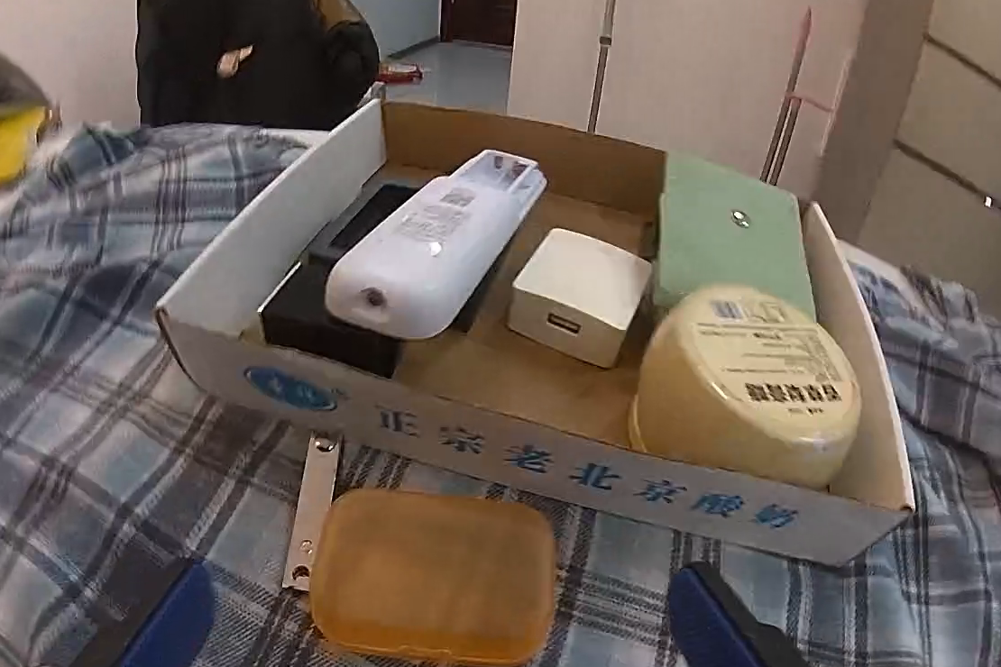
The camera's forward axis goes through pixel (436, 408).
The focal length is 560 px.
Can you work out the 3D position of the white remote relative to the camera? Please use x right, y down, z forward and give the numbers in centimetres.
(-0.9, -3.5, 15.3)
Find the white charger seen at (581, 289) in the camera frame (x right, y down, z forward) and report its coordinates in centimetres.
(5.2, -4.2, 19.2)
